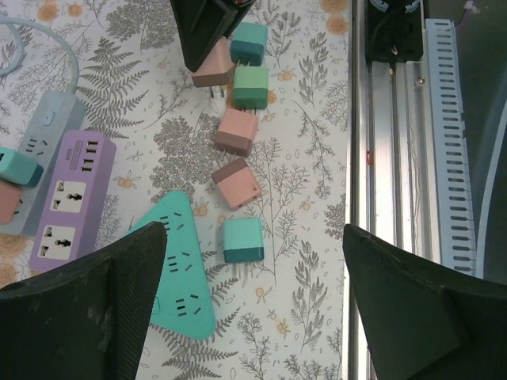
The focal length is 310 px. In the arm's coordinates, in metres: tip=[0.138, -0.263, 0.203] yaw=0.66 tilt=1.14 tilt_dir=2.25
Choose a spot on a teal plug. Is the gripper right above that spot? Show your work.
Teal plug: pixel (243, 243)
Where the gripper would land: (262, 253)
Gap right in the image ≈ -0.019 m
Gap up in the image ≈ 0.010 m
Image right, in the arm's axes = (cos(yaw), sin(yaw)) = (cos(0.66), sin(0.66)) = (0.790, 0.613)
Image up, in the arm's axes = (-sin(yaw), cos(yaw)) = (-0.613, 0.790)
Move = gap right * image right + gap up * image up = -0.019 * (0.790, 0.613) + 0.010 * (-0.613, 0.790) = (-0.021, -0.004) m
New position = tip + move = (0.138, -0.263) + (-0.021, -0.004) = (0.117, -0.267) m
Length of the move = sqrt((-0.021)^2 + (-0.004)^2) = 0.021 m
Lined up (within 0.02 m)? 0.021 >= 0.02, so no
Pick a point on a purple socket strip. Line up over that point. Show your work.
Purple socket strip: pixel (67, 231)
Where the gripper would land: (262, 253)
Gap right in the image ≈ -0.204 m
Gap up in the image ≈ 0.021 m
Image right, in the arm's axes = (cos(yaw), sin(yaw)) = (cos(0.66), sin(0.66)) = (0.790, 0.613)
Image up, in the arm's axes = (-sin(yaw), cos(yaw)) = (-0.613, 0.790)
Move = gap right * image right + gap up * image up = -0.204 * (0.790, 0.613) + 0.021 * (-0.613, 0.790) = (-0.174, -0.108) m
New position = tip + move = (0.138, -0.263) + (-0.174, -0.108) = (-0.036, -0.371) m
Length of the move = sqrt((-0.174)^2 + (-0.108)^2) = 0.205 m
Lined up before the move (within 0.02 m)? 0.205 >= 0.02, so no
